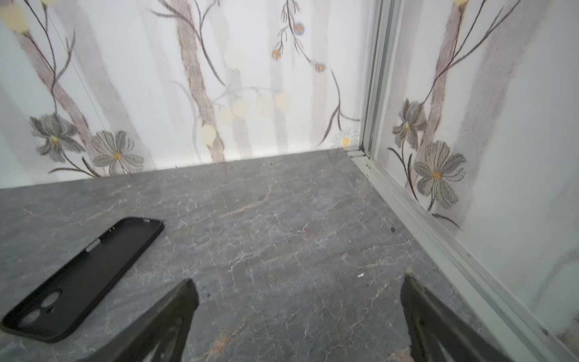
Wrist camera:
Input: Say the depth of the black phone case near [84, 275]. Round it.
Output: 25 centimetres
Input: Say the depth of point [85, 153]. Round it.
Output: 45 centimetres
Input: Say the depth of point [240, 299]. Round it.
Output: 22 centimetres
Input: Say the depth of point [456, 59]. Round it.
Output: 29 centimetres
